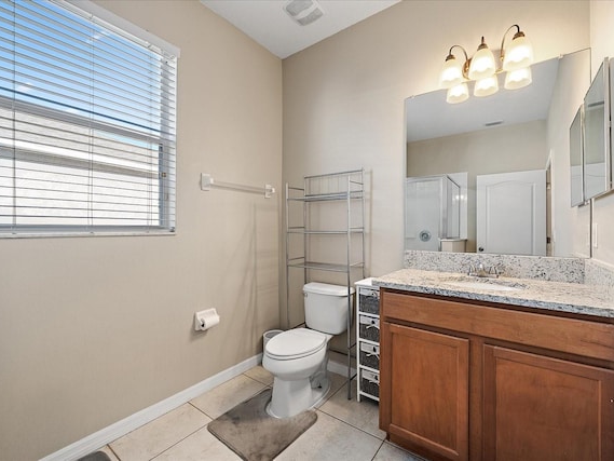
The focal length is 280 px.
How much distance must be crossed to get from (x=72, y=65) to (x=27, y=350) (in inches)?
56.4

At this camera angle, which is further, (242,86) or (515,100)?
(242,86)

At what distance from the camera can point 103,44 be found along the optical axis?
164 cm

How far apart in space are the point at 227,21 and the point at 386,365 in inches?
105

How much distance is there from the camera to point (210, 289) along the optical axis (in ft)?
7.05

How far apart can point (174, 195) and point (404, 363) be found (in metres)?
1.73

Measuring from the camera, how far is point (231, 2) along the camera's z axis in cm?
205

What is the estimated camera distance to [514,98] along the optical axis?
1.60 metres

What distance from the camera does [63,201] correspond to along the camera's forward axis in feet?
4.99

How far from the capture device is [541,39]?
1.51 m

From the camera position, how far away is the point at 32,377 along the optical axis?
4.66 feet

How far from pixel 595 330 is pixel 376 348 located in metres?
1.12

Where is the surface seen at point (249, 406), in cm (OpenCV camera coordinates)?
(-37, 117, 190)

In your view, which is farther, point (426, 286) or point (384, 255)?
point (384, 255)

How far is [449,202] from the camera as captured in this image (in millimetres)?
1831

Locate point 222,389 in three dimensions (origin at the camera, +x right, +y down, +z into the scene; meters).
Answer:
(-0.62, 1.18, 2.13)

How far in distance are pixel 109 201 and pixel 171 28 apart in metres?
1.21

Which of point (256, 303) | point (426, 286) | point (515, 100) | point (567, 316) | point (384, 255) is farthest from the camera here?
point (256, 303)

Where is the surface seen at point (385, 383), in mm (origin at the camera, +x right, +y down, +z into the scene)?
(424, 816, 1487)

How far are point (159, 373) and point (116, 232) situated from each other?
3.06 feet

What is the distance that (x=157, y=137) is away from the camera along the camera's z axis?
6.19 feet

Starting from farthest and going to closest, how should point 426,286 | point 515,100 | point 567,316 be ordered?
point 515,100, point 426,286, point 567,316

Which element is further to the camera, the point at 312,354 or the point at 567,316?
the point at 312,354
